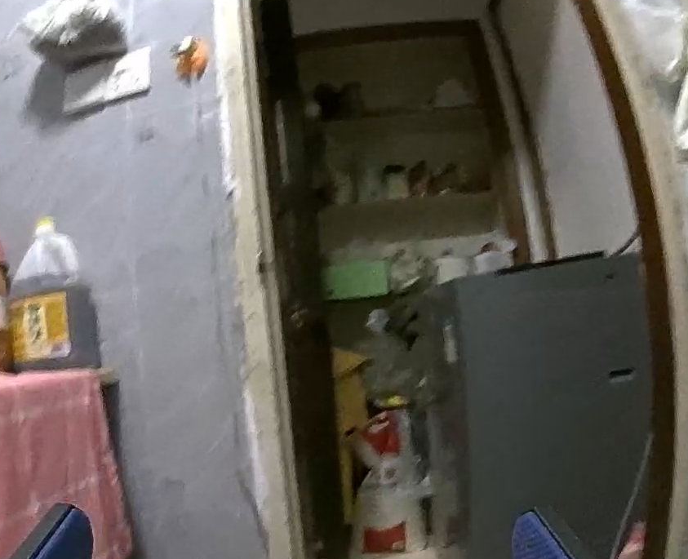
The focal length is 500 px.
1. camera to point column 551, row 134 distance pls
I'd say 1.604 m.
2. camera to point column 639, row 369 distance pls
I'd say 1.031 m.
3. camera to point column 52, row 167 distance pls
I'd say 0.753 m.
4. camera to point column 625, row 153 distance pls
I'd say 0.821 m.
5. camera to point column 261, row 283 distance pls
I'd say 0.729 m.
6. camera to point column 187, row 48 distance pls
I'd say 0.741 m.
